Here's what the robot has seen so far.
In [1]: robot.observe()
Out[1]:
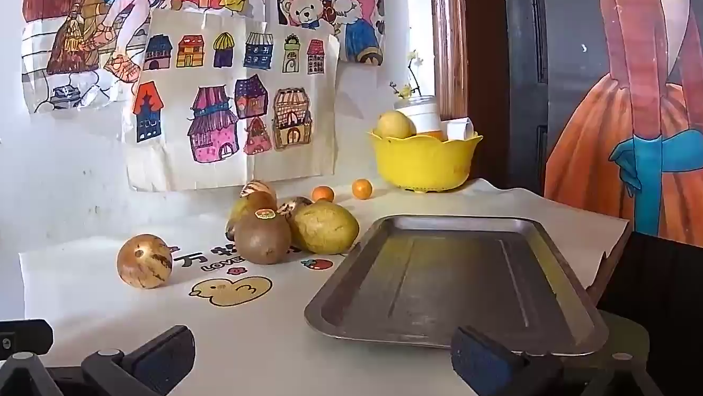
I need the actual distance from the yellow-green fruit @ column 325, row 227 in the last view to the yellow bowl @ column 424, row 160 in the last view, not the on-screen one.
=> 0.311 m
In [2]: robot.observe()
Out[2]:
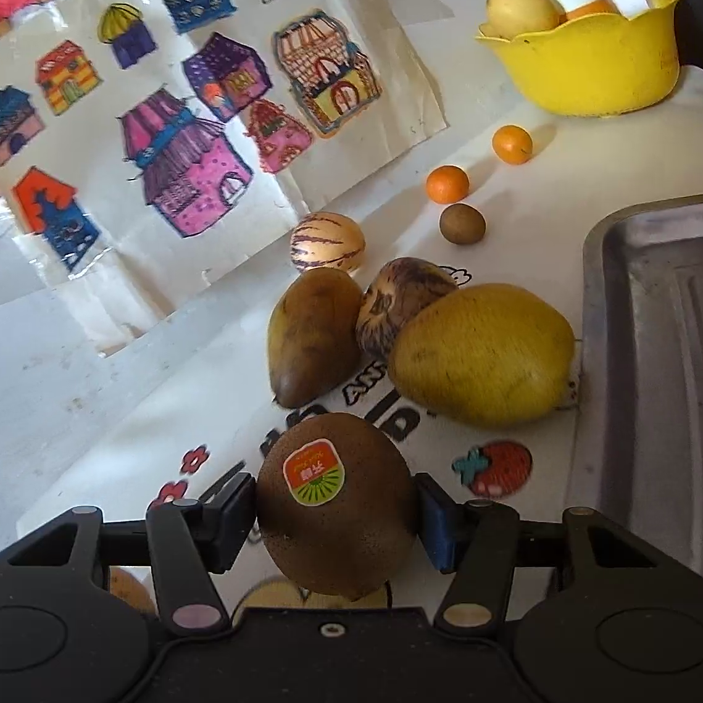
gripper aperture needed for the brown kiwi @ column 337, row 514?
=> 0.044 m
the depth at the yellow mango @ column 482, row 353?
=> 0.150 m
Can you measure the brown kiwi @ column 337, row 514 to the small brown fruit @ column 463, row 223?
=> 0.220 m
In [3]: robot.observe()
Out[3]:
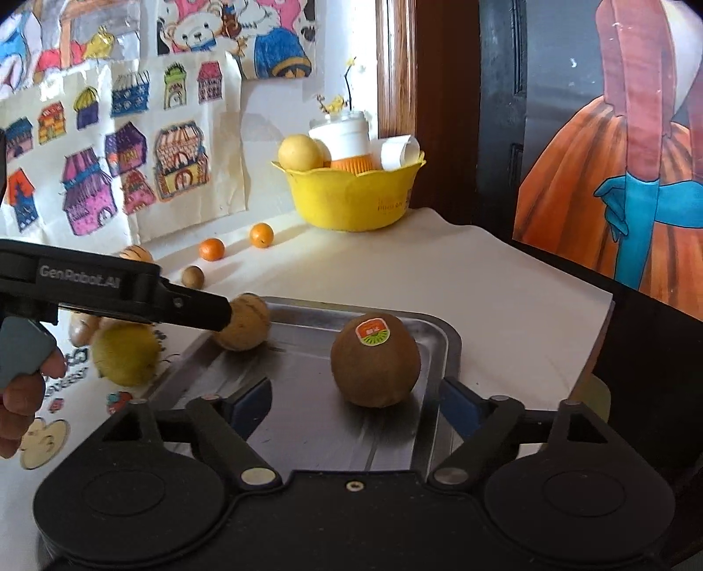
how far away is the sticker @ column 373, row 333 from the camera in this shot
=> 0.191 m
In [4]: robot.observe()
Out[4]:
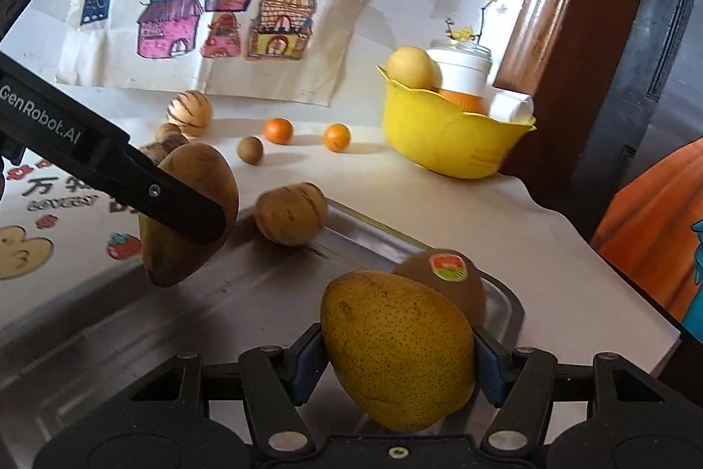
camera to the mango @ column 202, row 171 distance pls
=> 0.152 m
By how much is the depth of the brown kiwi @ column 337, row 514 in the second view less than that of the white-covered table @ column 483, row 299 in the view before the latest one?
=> 0.200 m
